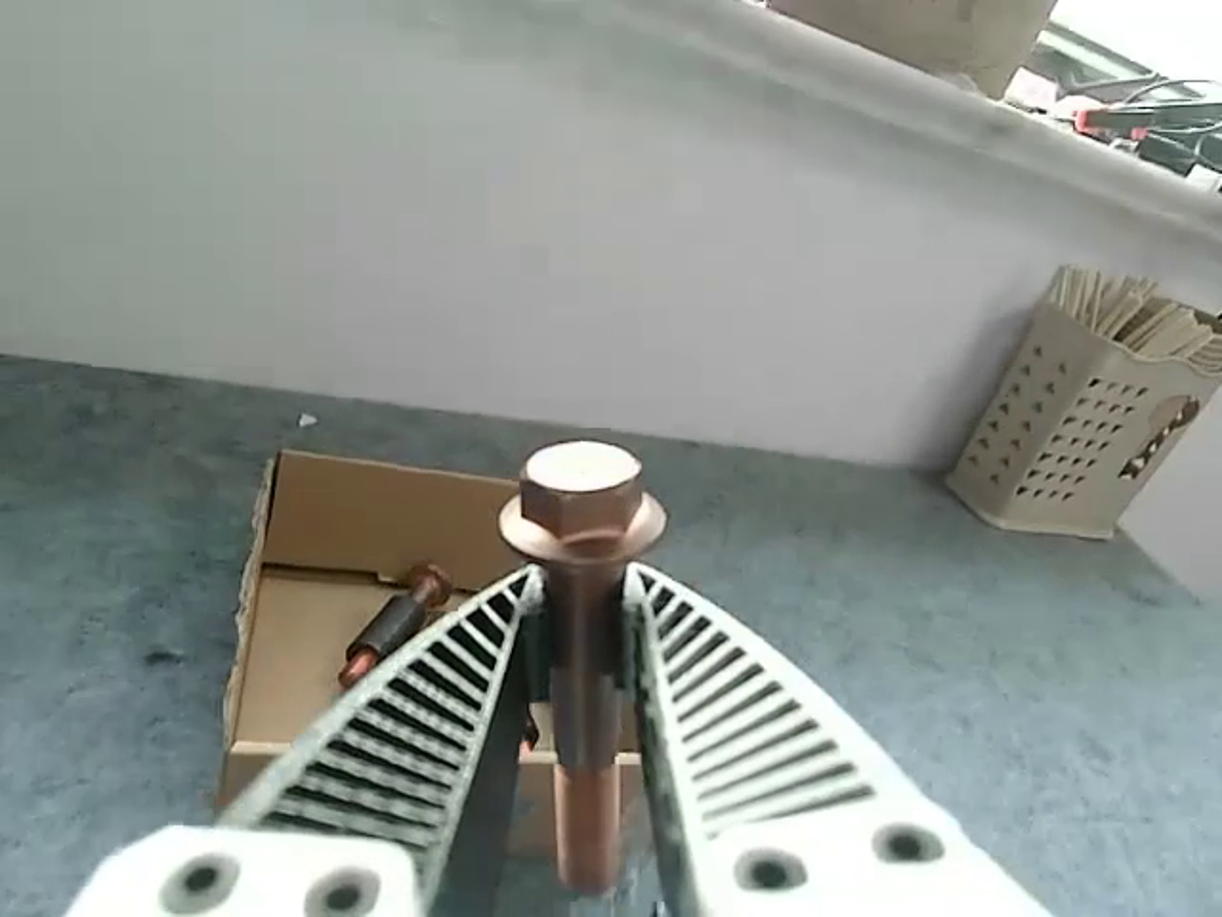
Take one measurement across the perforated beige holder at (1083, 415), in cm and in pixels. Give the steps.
True size ≈ 15.3 cm
Edges: (1028, 530), (1126, 351)
Size in pixels = √((1126 - 1028)² + (530 - 351)²) = 204 px
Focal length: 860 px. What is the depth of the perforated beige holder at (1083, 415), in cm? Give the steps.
Distance from the camera = focal length · true size / size in pixels = 860 · 15.3 / 204 = 64.5 cm
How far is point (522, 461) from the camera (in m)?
0.516
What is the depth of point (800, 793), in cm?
8.4
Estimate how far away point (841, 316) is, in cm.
59.3
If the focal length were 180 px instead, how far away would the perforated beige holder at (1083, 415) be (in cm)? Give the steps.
Distance from the camera = focal length · true size / size in pixels = 180 · 15.3 / 204 = 13.5 cm
